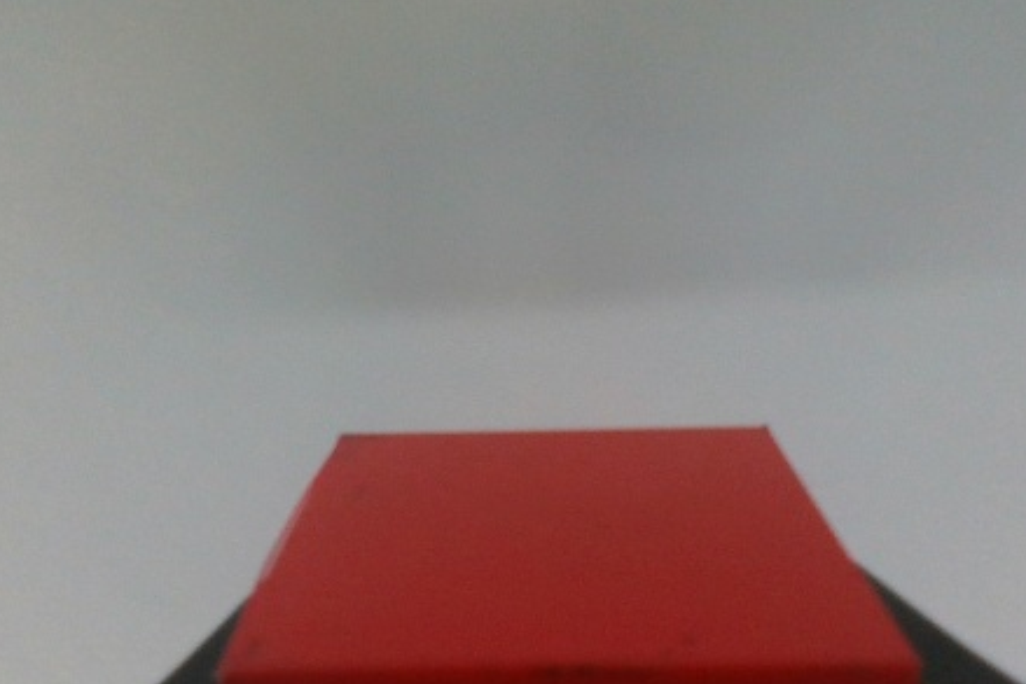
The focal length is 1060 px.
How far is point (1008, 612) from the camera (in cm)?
19.0
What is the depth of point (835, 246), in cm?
17.4
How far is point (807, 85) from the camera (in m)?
0.168
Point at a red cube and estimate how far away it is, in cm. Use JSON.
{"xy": [564, 615], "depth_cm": 8.8}
